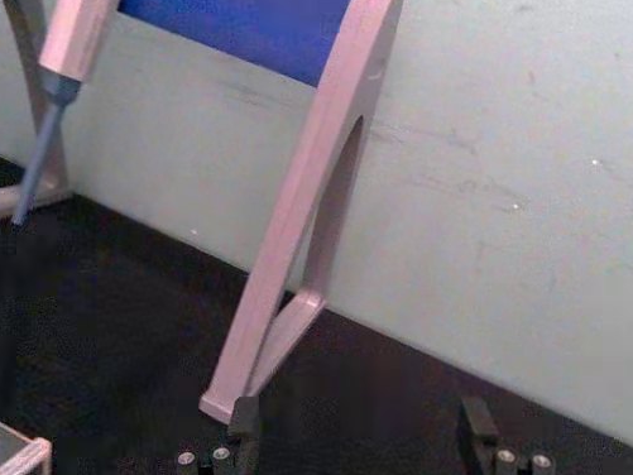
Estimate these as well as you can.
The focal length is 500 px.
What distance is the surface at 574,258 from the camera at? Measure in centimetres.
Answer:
37.8 centimetres.
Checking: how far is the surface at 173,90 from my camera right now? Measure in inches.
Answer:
17.7 inches.
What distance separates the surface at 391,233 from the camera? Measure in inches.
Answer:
16.6 inches.
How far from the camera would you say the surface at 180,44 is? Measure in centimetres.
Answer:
43.5 centimetres.
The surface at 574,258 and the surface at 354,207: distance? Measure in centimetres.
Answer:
18.0 centimetres.
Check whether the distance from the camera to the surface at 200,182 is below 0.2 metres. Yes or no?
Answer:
No.
